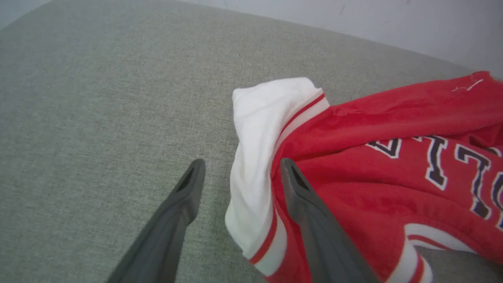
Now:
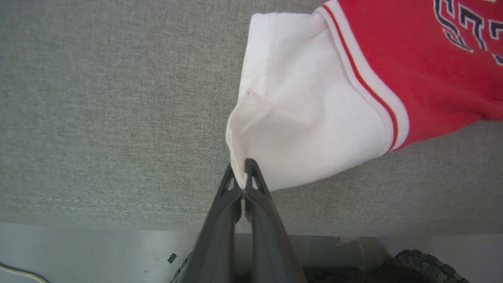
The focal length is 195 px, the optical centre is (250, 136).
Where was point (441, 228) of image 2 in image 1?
out of view
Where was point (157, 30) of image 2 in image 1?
[83, 247]
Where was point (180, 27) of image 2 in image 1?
[108, 243]
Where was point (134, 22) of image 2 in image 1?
[62, 235]
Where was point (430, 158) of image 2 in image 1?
out of view
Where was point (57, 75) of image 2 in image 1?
out of view
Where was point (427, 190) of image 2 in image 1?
out of view
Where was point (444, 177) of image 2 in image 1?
out of view
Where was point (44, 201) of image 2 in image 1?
out of view
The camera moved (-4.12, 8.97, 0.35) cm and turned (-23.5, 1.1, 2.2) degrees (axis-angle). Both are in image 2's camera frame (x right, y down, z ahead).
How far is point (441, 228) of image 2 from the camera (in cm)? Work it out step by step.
Same point in image 1: out of view, so can't triangulate
Depth ≈ 17.0 cm
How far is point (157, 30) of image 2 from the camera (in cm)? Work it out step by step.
Same point in image 1: (83, 247)
Lens distortion: too large to triangulate
Depth ≈ 12.5 cm
